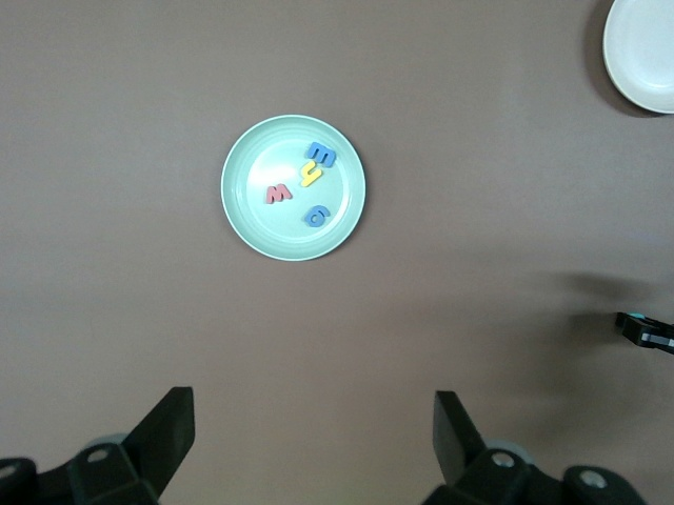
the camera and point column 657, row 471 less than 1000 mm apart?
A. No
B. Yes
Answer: B. Yes
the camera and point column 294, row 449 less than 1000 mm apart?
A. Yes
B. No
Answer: A. Yes
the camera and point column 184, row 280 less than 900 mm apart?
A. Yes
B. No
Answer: A. Yes
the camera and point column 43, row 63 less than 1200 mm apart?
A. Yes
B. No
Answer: A. Yes
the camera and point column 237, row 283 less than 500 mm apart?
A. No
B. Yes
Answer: A. No
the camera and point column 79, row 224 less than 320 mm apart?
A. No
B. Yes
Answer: A. No
